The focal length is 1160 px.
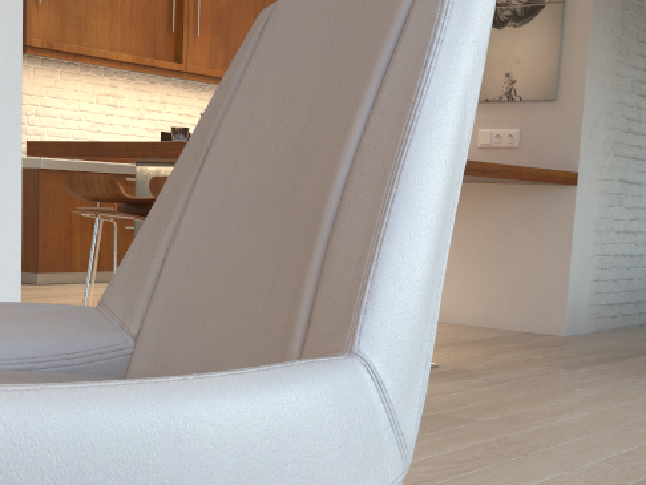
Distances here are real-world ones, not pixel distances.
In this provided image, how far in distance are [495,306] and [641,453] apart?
3.52 m

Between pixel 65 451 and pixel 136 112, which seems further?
pixel 136 112

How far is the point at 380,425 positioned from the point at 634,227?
248 inches

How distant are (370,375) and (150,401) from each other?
0.38m

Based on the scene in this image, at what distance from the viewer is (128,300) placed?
70.3 inches

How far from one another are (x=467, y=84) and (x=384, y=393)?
43cm

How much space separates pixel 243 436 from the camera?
1077 mm

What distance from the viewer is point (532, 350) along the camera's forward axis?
5.89 metres

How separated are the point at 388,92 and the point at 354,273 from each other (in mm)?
252

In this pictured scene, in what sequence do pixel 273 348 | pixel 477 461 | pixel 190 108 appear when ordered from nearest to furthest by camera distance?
pixel 273 348 < pixel 477 461 < pixel 190 108

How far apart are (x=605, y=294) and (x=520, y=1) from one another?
5.82ft

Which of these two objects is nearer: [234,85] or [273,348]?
[273,348]

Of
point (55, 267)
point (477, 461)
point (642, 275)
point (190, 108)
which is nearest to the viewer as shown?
point (477, 461)

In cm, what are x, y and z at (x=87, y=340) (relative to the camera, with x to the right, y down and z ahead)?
(-36, 15, 174)

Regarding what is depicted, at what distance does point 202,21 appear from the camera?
10.00m

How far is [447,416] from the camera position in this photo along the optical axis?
385 centimetres

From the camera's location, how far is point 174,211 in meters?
1.78

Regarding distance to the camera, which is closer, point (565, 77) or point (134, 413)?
point (134, 413)

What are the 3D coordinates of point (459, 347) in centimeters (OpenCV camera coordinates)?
(69, 53, 585)

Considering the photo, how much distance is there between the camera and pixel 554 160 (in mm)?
6695

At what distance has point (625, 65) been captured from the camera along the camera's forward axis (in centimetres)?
700

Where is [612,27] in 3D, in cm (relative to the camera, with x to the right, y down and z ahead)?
(162, -119, 681)

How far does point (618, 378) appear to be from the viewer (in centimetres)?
500
